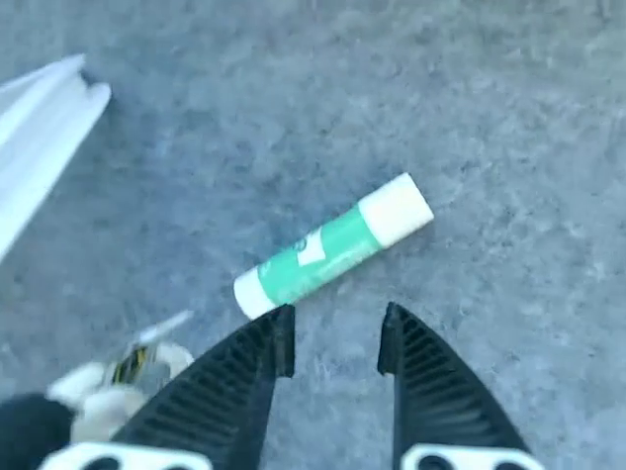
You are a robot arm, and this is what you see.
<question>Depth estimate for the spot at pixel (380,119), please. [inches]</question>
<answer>Close to 6.9 inches.</answer>
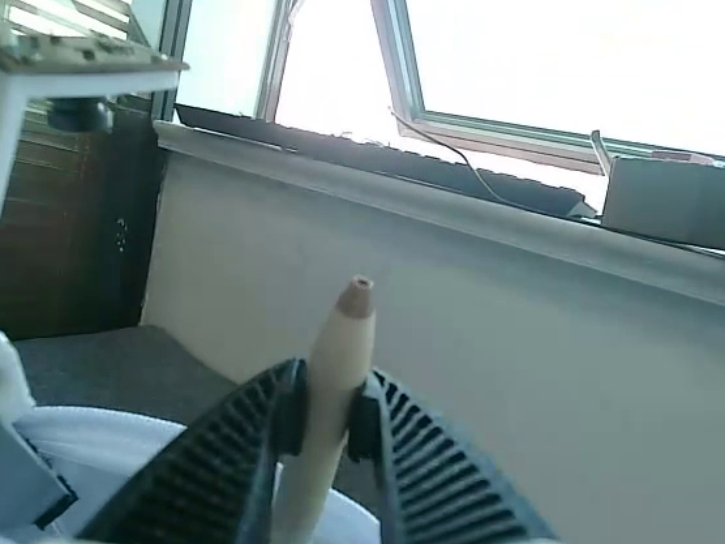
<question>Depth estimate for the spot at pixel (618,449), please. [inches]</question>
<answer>Close to 17.6 inches.</answer>
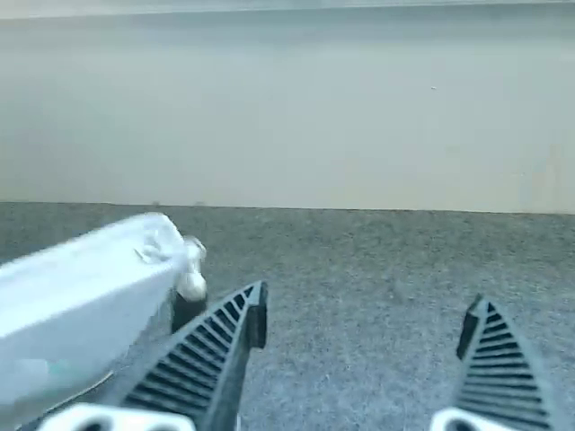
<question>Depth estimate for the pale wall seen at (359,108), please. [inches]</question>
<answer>Close to 18.3 inches.</answer>
